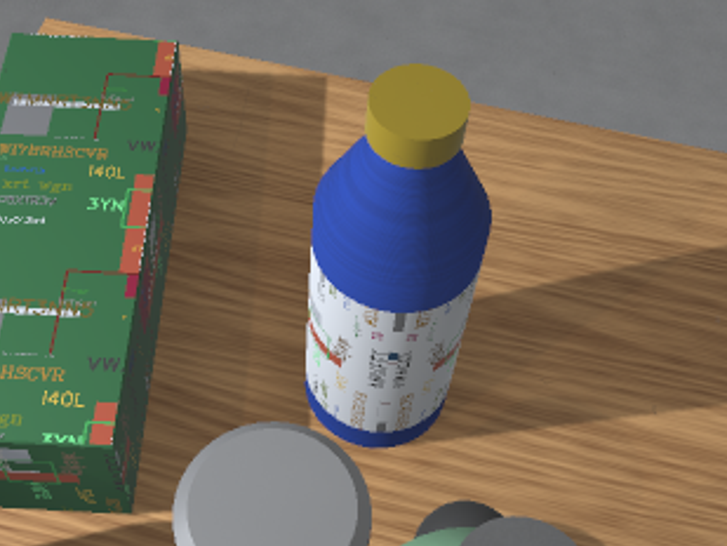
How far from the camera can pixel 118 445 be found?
1.278 ft

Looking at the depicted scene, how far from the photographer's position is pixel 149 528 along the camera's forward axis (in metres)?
0.427

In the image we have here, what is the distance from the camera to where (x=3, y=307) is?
1.334ft

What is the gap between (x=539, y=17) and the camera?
5.758ft

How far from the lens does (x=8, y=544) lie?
0.419 metres

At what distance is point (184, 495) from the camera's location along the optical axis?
0.295m

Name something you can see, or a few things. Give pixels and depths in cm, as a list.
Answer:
- bottle (394, 262): 34.9 cm

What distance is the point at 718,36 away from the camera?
5.758ft

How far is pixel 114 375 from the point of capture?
0.394 meters
